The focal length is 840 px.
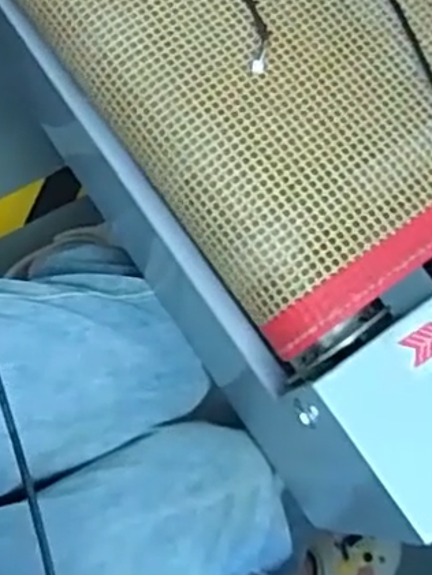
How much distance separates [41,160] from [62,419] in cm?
55.3

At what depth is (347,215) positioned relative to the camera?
1.467ft

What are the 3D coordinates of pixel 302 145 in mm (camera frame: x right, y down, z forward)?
(46, -77, 453)

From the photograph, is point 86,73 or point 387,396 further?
point 86,73

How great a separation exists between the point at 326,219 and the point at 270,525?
0.774 feet

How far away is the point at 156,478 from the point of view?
1.762 ft

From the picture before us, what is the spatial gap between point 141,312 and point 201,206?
0.15 m

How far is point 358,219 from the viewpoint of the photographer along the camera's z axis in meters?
0.45

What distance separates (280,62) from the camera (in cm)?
46.2

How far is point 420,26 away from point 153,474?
0.31 m

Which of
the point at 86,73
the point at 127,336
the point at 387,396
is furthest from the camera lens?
the point at 127,336

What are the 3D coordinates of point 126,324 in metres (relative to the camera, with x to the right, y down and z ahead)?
(-0.060, 0.023, 0.563)

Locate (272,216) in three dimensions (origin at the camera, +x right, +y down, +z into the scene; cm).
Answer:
(2.9, -3.8, 44.3)

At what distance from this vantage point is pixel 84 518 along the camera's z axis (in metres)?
0.51

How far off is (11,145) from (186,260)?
0.59 m

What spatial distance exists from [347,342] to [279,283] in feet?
0.14

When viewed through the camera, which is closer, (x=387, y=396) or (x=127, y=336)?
(x=387, y=396)

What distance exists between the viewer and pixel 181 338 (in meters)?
0.59

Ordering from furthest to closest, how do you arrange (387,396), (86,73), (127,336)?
(127,336), (86,73), (387,396)

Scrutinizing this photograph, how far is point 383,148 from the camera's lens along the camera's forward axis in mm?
457

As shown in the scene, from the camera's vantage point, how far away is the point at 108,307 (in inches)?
22.40

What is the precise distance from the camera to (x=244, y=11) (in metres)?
0.47
